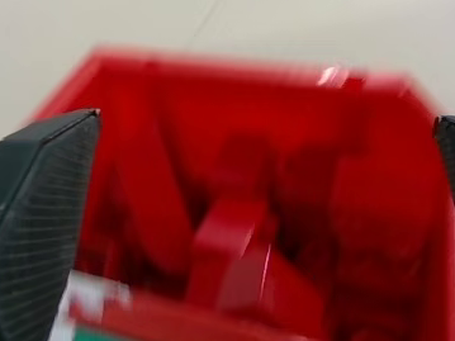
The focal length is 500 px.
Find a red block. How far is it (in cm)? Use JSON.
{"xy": [153, 202], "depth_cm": 20.7}
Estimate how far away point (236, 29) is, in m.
0.39
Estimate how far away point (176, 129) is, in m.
0.22
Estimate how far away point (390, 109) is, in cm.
18.4
